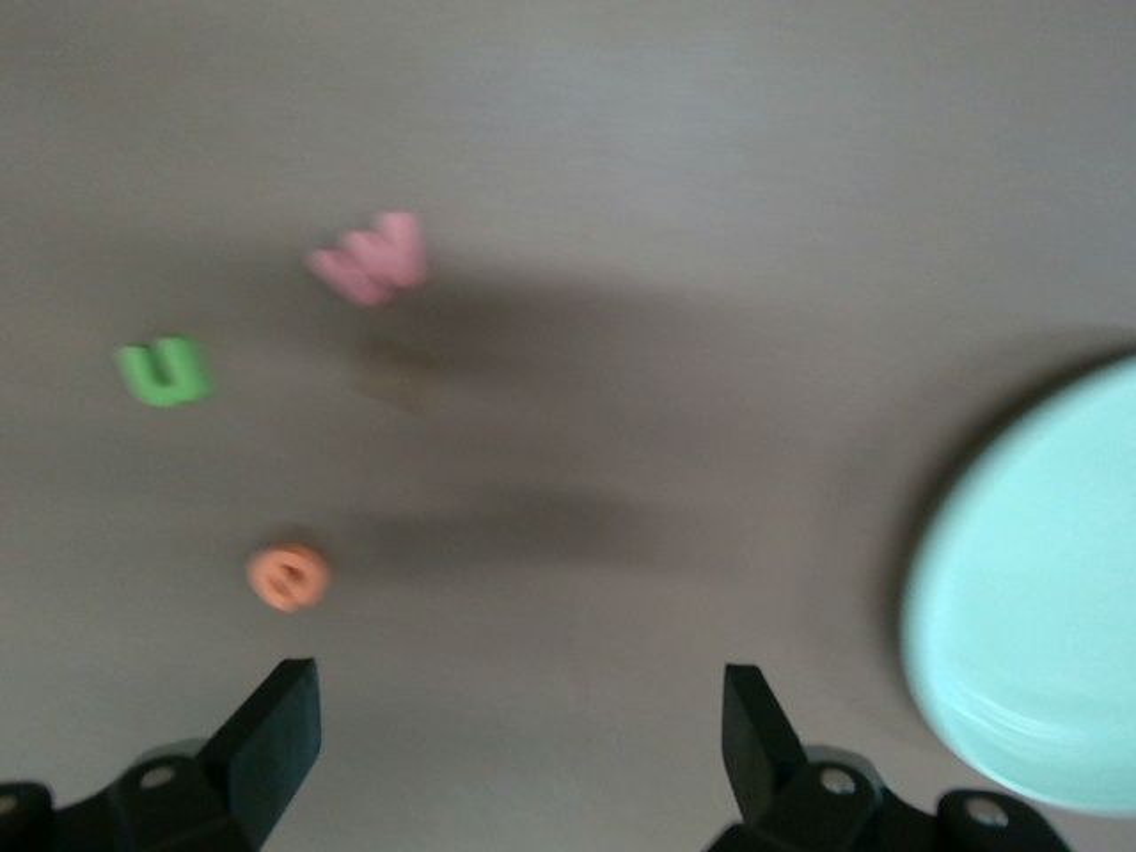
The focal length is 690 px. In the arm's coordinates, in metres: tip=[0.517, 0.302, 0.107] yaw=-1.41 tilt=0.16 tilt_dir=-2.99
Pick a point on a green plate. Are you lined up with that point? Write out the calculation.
Green plate: pixel (1049, 602)
Spot straight below the gripper: (542, 503)
Gap right in the picture ≈ 0.207 m
Gap up in the picture ≈ -0.044 m
Picture right, in the arm's axes = (cos(yaw), sin(yaw)) = (cos(-1.41), sin(-1.41)) = (0.160, -0.987)
Picture up, in the arm's axes = (-sin(yaw), cos(yaw)) = (0.987, 0.160)
Move = gap right · picture right + gap up · picture up = 0.207 · (0.160, -0.987) + (-0.044) · (0.987, 0.160) = (-0.010, -0.211) m
Target = tip + move = (0.517, 0.302) + (-0.010, -0.211) = (0.507, 0.091) m
Length of the move = √((-0.010)² + (-0.211)²) = 0.211 m
Lined up (within 0.02 m)? 0.211 ≥ 0.02, so no
